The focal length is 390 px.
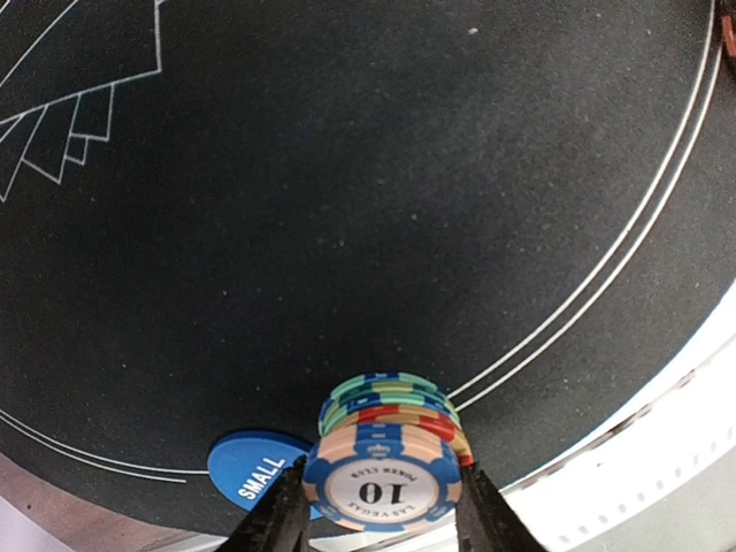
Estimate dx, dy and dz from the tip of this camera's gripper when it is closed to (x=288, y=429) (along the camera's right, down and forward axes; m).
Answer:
(-0.029, -0.009, 0.018)

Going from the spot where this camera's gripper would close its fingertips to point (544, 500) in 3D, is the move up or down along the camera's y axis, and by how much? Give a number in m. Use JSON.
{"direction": "down", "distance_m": 0.037}

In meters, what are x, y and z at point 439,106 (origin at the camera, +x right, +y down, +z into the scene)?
(0.012, -0.037, 0.072)

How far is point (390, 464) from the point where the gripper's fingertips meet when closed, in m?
0.018

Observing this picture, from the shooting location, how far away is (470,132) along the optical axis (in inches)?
2.93

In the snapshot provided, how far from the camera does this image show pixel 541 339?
97 millimetres

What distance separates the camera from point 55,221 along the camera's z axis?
0.080 meters

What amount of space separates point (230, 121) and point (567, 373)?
0.109 m

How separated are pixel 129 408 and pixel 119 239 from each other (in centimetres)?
6.3

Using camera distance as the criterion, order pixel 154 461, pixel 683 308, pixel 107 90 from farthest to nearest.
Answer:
pixel 154 461 > pixel 683 308 > pixel 107 90

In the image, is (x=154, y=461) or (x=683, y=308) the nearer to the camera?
(x=683, y=308)

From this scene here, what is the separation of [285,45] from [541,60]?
53 mm

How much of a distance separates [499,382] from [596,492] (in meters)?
0.093

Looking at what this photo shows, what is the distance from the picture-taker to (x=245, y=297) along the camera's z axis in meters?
0.091

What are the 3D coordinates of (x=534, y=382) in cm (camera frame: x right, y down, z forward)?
(4.5, 2.7, 10.3)

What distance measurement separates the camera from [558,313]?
0.094 m

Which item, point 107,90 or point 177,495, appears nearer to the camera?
point 107,90

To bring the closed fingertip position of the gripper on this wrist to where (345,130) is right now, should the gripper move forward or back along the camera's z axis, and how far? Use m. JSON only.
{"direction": "back", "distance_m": 0.019}

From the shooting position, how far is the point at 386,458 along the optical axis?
0.080 meters

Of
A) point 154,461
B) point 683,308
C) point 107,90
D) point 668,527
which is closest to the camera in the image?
point 107,90

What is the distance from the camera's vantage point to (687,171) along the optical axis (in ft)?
0.248

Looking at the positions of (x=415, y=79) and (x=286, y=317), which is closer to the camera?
(x=415, y=79)

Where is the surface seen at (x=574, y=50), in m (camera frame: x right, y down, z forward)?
(0.042, -0.051, 0.065)

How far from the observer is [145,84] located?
0.067m

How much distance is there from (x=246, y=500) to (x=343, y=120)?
5.19 inches

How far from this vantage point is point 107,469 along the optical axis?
5.07 inches

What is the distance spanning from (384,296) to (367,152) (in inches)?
1.32
